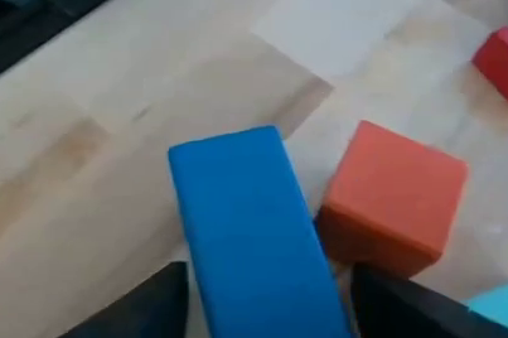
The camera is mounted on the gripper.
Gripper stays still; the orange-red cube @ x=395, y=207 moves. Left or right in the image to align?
Left

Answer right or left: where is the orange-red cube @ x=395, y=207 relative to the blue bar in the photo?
Right

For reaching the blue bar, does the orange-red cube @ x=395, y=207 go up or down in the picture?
Down

